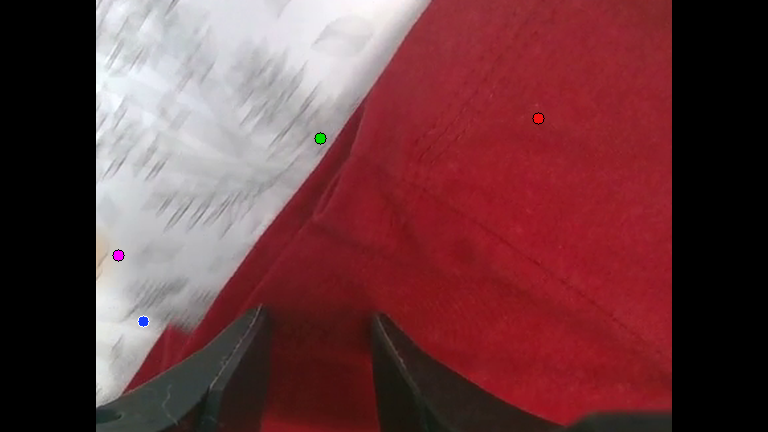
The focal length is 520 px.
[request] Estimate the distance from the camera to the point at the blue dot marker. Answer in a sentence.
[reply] Looking through the camera, the point at the blue dot marker is about 15 cm away.
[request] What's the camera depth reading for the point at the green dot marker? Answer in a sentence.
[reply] The point at the green dot marker lies at roughly 14 cm from the camera.
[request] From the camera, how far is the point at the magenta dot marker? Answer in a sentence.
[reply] The distance from the camera to the point at the magenta dot marker is 14 cm.
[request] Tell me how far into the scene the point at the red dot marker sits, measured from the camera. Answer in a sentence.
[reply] The depth at the point at the red dot marker is 12 cm.
